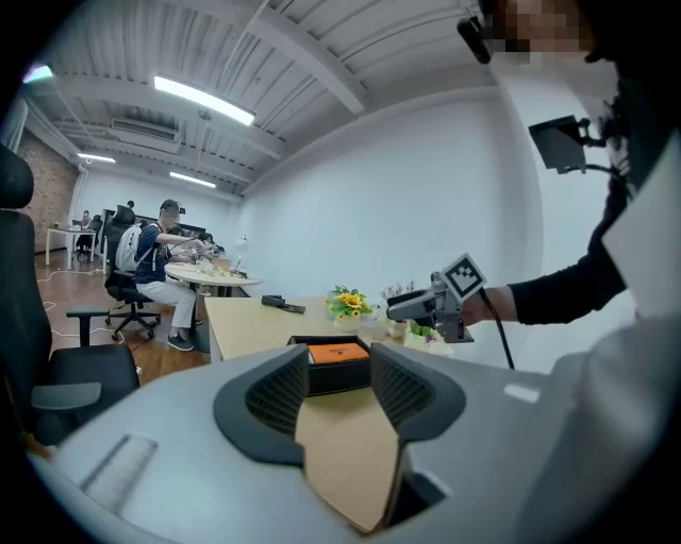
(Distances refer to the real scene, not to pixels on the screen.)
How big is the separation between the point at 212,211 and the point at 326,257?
5147 millimetres

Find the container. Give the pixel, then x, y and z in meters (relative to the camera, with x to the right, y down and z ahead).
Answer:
(338, 375), at (-0.003, 0.243, 0.325)

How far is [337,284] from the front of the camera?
158.4 cm

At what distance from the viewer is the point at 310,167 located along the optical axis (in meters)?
2.063

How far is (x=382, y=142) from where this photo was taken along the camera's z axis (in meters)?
1.306

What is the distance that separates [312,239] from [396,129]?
149.5cm

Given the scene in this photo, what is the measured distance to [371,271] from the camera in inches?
52.65

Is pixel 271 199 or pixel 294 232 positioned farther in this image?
pixel 271 199

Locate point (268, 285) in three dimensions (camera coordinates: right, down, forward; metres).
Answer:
(-1.212, 0.277, 2.579)

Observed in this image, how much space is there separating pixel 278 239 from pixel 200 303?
1.695 meters

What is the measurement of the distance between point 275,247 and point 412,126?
2.422 metres

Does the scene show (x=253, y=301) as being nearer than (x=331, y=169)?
Yes

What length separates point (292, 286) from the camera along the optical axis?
2.113 m

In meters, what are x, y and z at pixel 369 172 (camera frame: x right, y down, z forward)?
(0.285, -0.933, 1.398)

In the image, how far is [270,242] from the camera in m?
2.650

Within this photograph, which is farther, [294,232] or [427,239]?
[294,232]

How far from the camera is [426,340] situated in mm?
553

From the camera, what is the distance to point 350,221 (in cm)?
152.4
